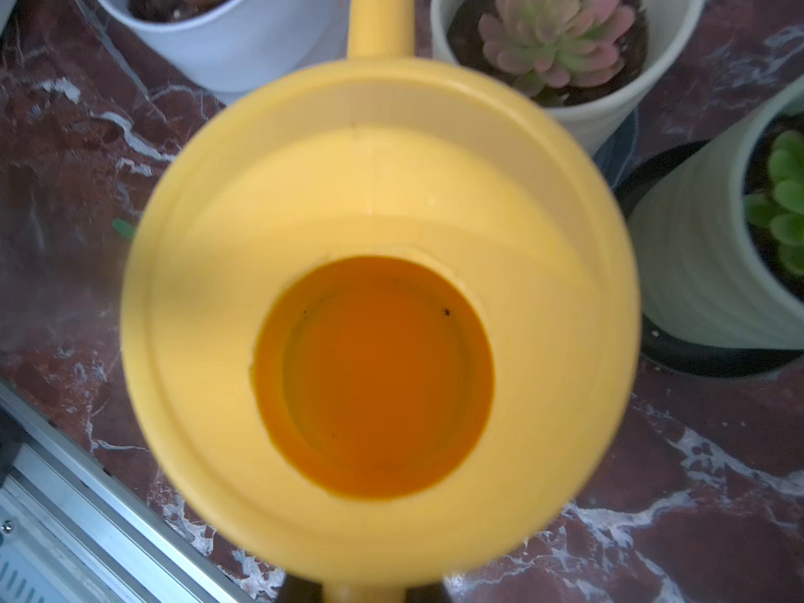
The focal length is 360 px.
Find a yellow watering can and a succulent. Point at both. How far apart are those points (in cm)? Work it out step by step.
Yellow watering can: pixel (385, 169), depth: about 6.5 cm
Succulent: pixel (550, 41), depth: about 15.8 cm
Difference in the image plane: about 11.9 cm
Depth difference = 15.8 - 6.5 = 9.3 cm
Total distance = sqrt(difference in the image plane^2 + depth difference^2) = sqrt(11.9^2 + 9.3^2) = 15.1 cm
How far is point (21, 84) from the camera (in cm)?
33.7
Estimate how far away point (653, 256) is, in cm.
18.5
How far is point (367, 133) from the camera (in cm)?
6.4
